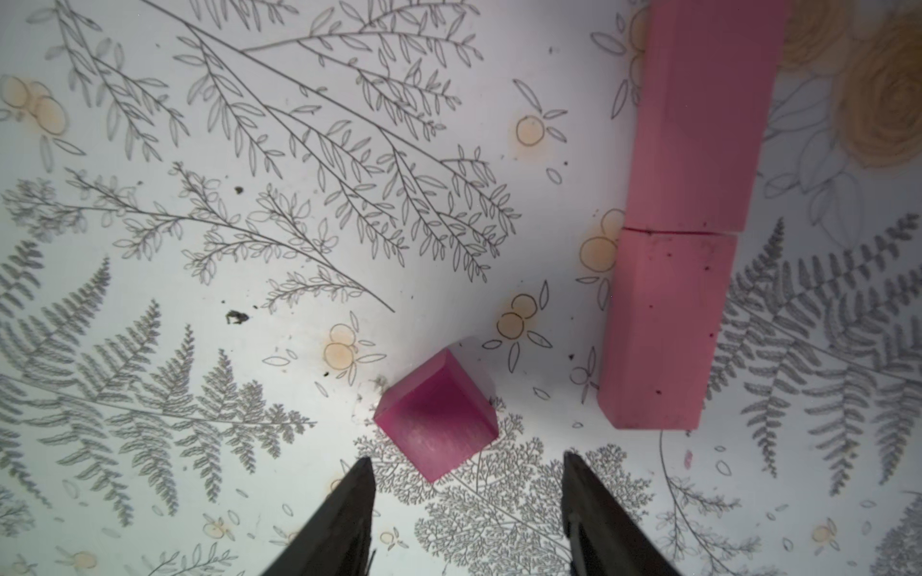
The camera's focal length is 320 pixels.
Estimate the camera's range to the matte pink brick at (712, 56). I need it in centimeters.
Its depth is about 8 cm.
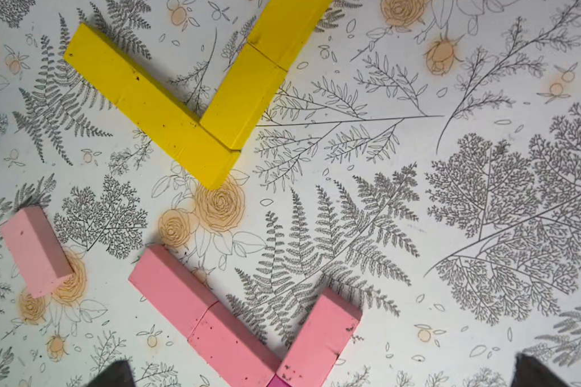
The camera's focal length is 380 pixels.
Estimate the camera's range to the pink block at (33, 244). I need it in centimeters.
Its depth is about 30 cm.
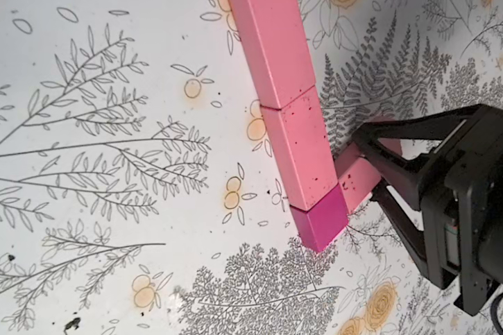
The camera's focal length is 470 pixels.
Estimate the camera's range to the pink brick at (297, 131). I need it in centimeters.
Its depth is about 24 cm.
